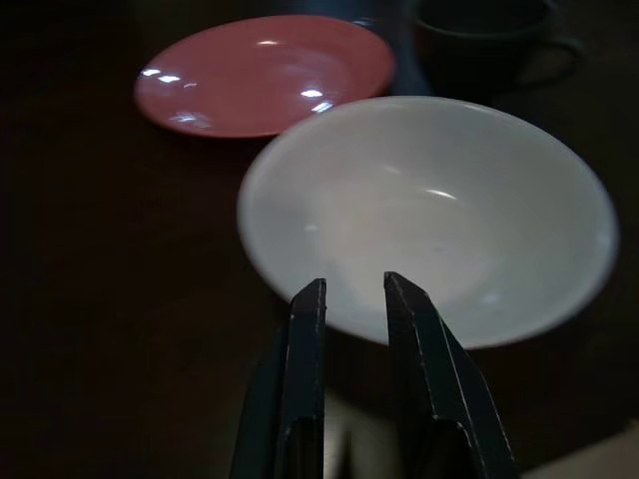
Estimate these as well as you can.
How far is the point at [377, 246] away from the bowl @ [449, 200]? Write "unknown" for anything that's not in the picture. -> approximately 5.1 centimeters
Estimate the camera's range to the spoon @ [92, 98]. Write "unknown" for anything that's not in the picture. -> unknown
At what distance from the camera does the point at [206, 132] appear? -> approximately 29.2 centimeters
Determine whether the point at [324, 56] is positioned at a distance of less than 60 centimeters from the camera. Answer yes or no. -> yes
